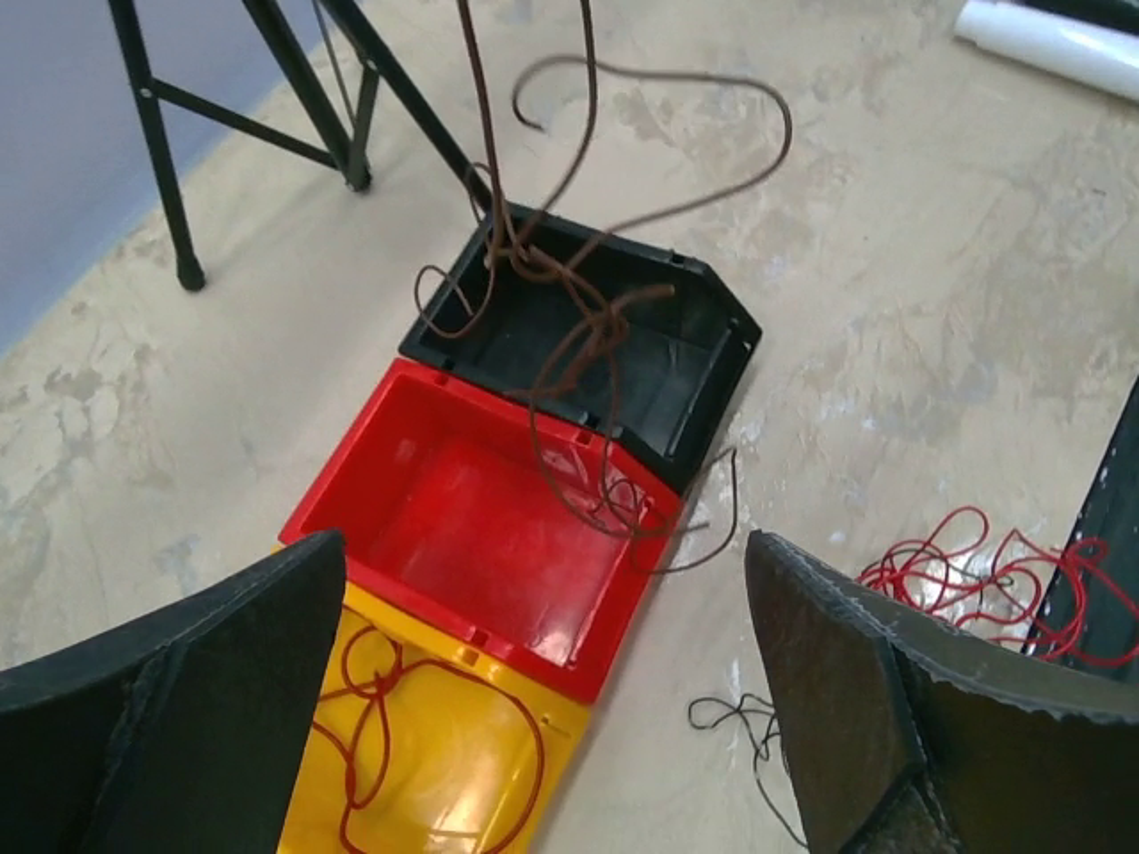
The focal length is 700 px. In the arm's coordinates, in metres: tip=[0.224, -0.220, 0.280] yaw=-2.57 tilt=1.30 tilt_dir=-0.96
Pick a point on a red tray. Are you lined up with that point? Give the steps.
Red tray: at (460, 534)
Going straight down, the gripper lands at: (631, 682)
Offset right in the image ≈ -0.102 m
Offset up in the image ≈ 0.087 m
Image right, in the arm's axes = (cos(yaw), sin(yaw)) = (cos(-2.57), sin(-2.57)) = (-0.841, -0.541)
Image up, in the arm's axes = (-sin(yaw), cos(yaw)) = (0.541, -0.841)
Move = offset right × image right + offset up × image up = -0.102 × (-0.841, -0.541) + 0.087 × (0.541, -0.841) = (0.133, -0.018) m
Goal = tip + move = (0.224, -0.220) + (0.133, -0.018) = (0.357, -0.238) m
Distance to move = √(0.133² + (-0.018)²) = 0.134 m
Lined up (within 0.02 m)? 0.134 ≥ 0.02, so no
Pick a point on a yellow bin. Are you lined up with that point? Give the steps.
Yellow bin: at (436, 725)
Going straight down, the gripper lands at: (631, 682)
Offset right in the image ≈ -0.107 m
Offset up in the image ≈ -0.022 m
Image right, in the arm's axes = (cos(yaw), sin(yaw)) = (cos(-2.57), sin(-2.57)) = (-0.841, -0.541)
Image up, in the arm's axes = (-sin(yaw), cos(yaw)) = (0.541, -0.841)
Move = offset right × image right + offset up × image up = -0.107 × (-0.841, -0.541) + (-0.022) × (0.541, -0.841) = (0.078, 0.076) m
Goal = tip + move = (0.224, -0.220) + (0.078, 0.076) = (0.302, -0.144) m
Distance to move = √(0.078² + 0.076²) = 0.109 m
Lined up (within 0.02 m)? 0.109 ≥ 0.02, so no
